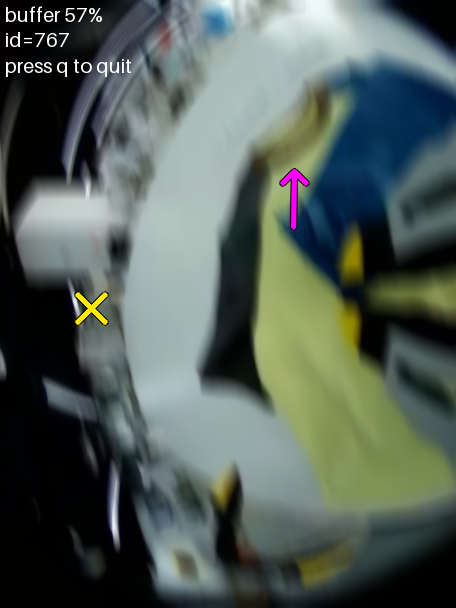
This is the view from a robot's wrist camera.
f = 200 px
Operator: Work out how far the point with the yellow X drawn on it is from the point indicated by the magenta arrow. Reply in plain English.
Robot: About 236.5 inches, straight-line.
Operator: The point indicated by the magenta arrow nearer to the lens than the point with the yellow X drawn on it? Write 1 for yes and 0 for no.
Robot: 1
